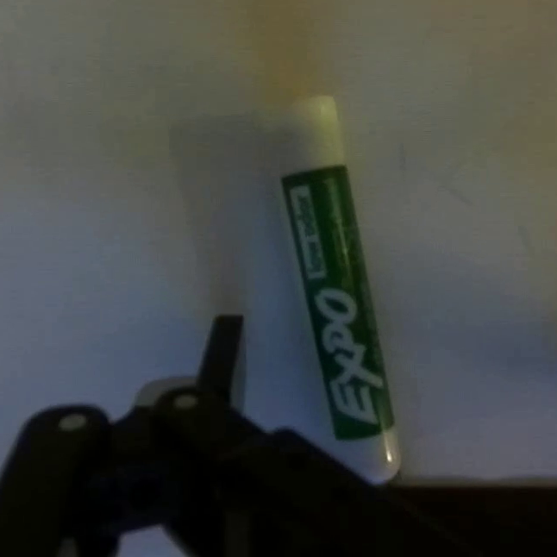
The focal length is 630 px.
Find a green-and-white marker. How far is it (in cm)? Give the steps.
Pixel: (317, 200)
Edges: (305, 297), (368, 286)
Apparent span = √((368 - 305)² + (297 - 286)²) = 64 px
Physical span ≈ 1.5 cm
Distance = focal length · physical span / apparent span = 630 · 1.5 / 64 = 14.8 cm
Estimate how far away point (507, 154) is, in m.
0.163
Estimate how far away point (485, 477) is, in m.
0.166
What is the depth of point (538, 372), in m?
0.166
